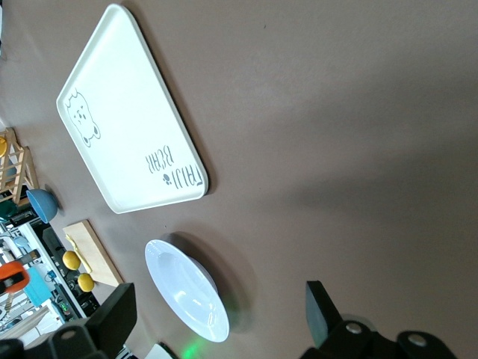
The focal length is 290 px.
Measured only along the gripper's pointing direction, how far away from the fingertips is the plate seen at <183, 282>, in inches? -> 15.4 in.
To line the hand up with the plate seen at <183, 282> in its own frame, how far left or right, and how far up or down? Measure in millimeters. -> Left: 100 mm, down: 188 mm.
